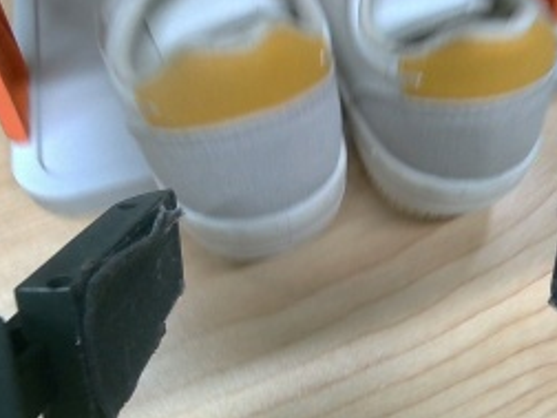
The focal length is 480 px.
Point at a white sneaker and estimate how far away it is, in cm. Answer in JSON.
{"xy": [217, 51], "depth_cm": 10.8}
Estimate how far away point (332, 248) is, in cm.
17.3
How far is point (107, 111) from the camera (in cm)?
19.3
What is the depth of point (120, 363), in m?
0.074
